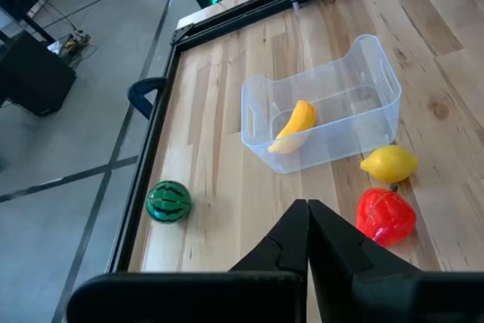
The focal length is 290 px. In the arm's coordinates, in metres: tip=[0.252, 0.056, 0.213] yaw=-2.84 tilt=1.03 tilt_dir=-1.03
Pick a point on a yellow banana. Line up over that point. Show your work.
Yellow banana: at (302, 119)
Going straight down, the gripper lands at: (383, 313)
Gap right in the image ≈ -0.059 m
Gap up in the image ≈ 0.244 m
Image right, in the arm's axes = (cos(yaw), sin(yaw)) = (cos(-2.84), sin(-2.84)) = (-0.955, -0.297)
Image up, in the arm's axes = (-sin(yaw), cos(yaw)) = (0.297, -0.955)
Move = gap right × image right + gap up × image up = -0.059 × (-0.955, -0.297) + 0.244 × (0.297, -0.955) = (0.129, -0.215) m
Goal = tip + move = (0.252, 0.056) + (0.129, -0.215) = (0.381, -0.159) m
Distance to move = √(0.129² + (-0.215)²) = 0.251 m
Lined up to begin with (within 0.02 m)? 0.251 ≥ 0.02, so no
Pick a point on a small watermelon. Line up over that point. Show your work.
Small watermelon: at (168, 202)
Going straight down, the gripper lands at: (383, 313)
Gap right in the image ≈ -0.254 m
Gap up in the image ≈ 0.145 m
Image right, in the arm's axes = (cos(yaw), sin(yaw)) = (cos(-2.84), sin(-2.84)) = (-0.955, -0.297)
Image up, in the arm's axes = (-sin(yaw), cos(yaw)) = (0.297, -0.955)
Move = gap right × image right + gap up × image up = -0.254 × (-0.955, -0.297) + 0.145 × (0.297, -0.955) = (0.286, -0.063) m
Goal = tip + move = (0.252, 0.056) + (0.286, -0.063) = (0.538, -0.007) m
Distance to move = √(0.286² + (-0.063)²) = 0.293 m
Lined up to begin with (within 0.02 m)? 0.293 ≥ 0.02, so no
